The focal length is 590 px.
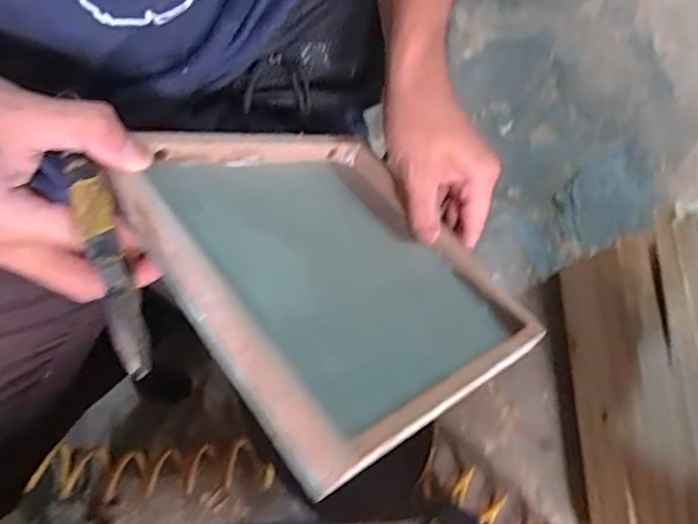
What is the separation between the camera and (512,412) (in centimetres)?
82.1

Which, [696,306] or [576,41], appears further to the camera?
[576,41]

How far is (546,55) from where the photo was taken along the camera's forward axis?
36.83 inches

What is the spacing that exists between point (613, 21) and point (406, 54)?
734 mm

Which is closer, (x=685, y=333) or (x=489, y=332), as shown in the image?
(x=489, y=332)

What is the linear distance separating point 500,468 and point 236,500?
1.184 feet

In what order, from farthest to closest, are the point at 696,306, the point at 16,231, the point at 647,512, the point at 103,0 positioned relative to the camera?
the point at 647,512 > the point at 696,306 > the point at 103,0 > the point at 16,231

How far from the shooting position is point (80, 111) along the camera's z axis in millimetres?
248

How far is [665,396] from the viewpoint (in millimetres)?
600

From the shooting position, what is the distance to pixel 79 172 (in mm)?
255

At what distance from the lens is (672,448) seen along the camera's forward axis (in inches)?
23.37

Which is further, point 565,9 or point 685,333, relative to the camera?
point 565,9

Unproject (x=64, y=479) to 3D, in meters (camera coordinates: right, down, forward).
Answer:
(-0.366, 0.280, 0.761)

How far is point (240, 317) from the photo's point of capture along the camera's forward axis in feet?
0.789

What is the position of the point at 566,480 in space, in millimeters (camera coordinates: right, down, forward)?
(299, 299, 812)

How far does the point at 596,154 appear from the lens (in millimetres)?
902

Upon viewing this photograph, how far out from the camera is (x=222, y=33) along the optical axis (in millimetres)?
344

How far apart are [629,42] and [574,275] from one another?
0.424m

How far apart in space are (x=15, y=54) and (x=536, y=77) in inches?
32.01

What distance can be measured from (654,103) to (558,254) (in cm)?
29.4

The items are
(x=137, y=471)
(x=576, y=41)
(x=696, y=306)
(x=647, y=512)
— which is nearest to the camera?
(x=696, y=306)

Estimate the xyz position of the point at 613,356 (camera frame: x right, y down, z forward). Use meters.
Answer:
(0.311, 0.110, 0.694)

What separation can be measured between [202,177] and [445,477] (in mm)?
634
